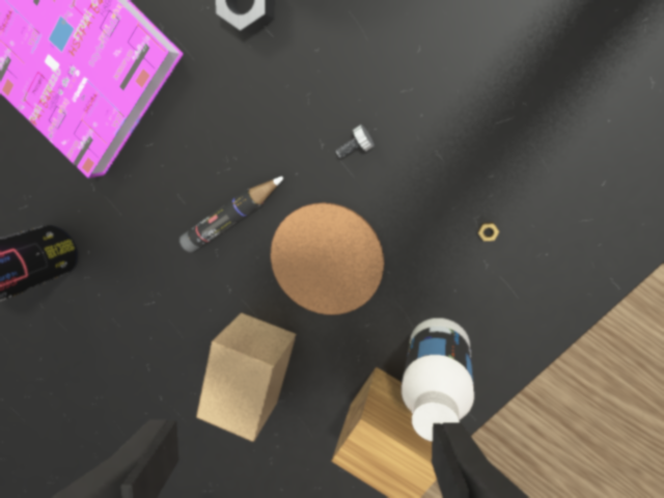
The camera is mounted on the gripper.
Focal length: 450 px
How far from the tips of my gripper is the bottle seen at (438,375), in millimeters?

207 mm.

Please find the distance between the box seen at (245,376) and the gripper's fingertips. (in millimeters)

271 mm.

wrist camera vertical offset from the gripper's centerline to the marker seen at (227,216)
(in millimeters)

Up by 42 mm.

